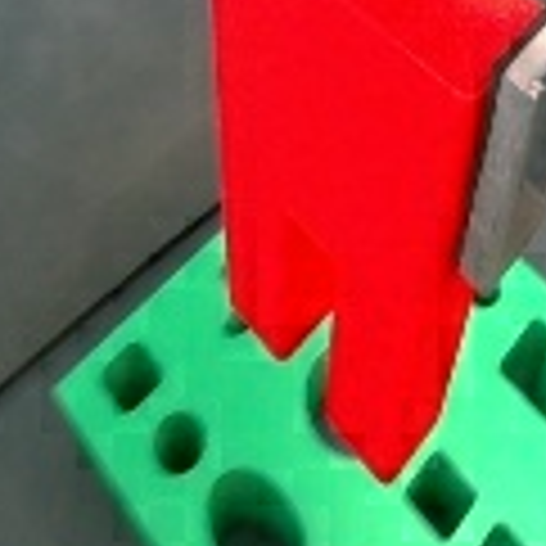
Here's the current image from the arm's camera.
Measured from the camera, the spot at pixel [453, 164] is 11.9 centimetres away.
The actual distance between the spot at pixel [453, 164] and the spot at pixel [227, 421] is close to 26.2 centimetres.
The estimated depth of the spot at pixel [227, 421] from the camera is 36.5 centimetres.
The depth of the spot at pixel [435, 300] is 14.1 centimetres.
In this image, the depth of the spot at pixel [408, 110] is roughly 12.0 centimetres.
